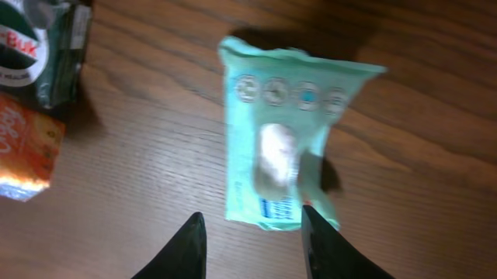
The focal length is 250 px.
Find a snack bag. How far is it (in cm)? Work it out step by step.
Location: (32, 132)
Endpoints: (32, 111), (32, 196)
Apparent size = 196 - 111 = 85 px
Real size ≈ 5.1 cm
Distance from the camera = focal length · real size / apparent size = 250 · 5.1 / 85 = 15.0 cm
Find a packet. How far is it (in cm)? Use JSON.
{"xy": [290, 89], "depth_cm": 13.2}
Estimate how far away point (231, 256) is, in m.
0.207
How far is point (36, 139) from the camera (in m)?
0.148
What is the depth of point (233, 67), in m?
0.139
